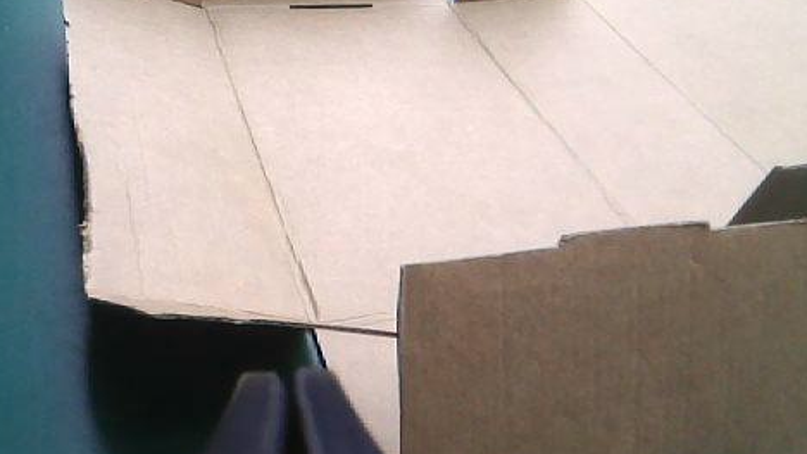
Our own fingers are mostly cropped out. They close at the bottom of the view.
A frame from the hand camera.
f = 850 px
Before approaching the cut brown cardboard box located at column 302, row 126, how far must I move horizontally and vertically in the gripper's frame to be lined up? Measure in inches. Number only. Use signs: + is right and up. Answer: 0.5, -2.1
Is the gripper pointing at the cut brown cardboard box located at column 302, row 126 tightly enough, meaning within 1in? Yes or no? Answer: no
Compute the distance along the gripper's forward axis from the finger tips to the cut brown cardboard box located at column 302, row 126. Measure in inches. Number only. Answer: 14.1
